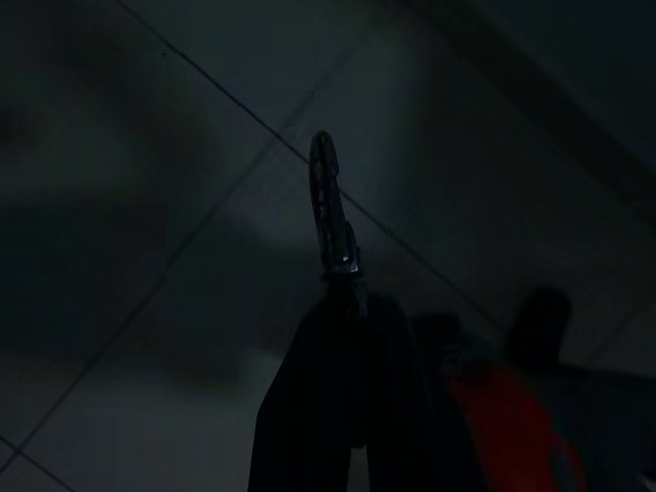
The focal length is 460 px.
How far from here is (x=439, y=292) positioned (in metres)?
0.61

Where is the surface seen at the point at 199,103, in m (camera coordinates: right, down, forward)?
(-0.162, -0.179, 0.578)

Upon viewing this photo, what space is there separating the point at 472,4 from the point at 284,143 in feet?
0.91

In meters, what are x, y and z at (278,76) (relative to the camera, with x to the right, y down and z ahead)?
(-0.062, -0.214, 0.586)

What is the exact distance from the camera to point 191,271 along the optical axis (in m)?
0.58

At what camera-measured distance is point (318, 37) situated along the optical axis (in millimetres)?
588

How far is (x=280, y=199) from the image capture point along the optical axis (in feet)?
1.95

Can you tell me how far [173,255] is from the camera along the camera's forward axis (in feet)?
1.91

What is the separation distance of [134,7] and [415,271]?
0.49 meters

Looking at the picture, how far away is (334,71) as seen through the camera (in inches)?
23.32

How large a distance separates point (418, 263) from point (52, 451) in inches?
20.77

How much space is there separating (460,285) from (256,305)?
0.27 m

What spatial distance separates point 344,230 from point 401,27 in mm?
580

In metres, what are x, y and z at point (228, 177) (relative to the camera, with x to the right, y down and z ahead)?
(-0.127, -0.087, 0.586)

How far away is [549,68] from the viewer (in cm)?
56.9

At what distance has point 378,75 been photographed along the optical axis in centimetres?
59.8

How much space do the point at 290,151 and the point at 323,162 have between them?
20.00 inches

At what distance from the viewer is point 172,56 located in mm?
573
